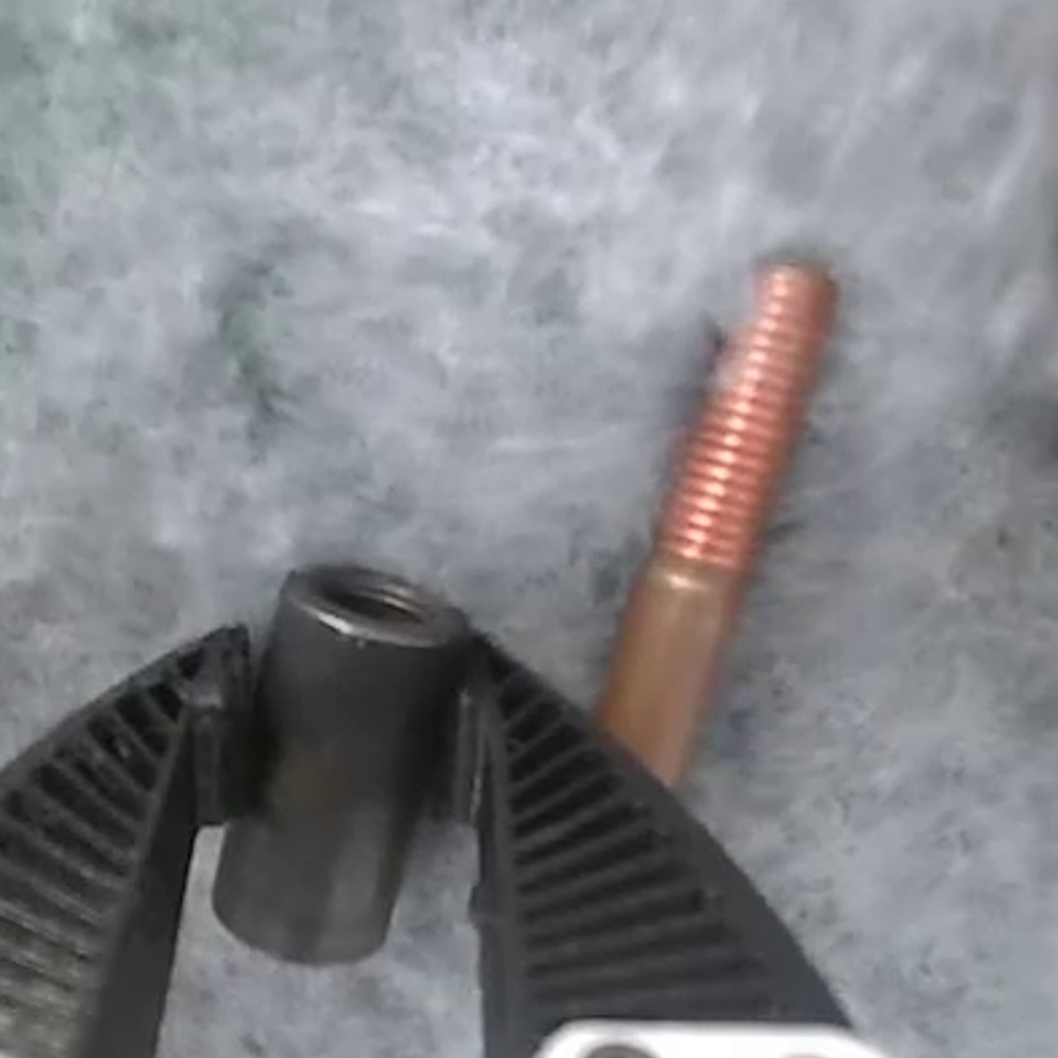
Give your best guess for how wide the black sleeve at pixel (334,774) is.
1.8cm.
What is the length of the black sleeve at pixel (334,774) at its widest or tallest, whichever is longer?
3.8cm.
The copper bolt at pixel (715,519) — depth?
11.1cm.
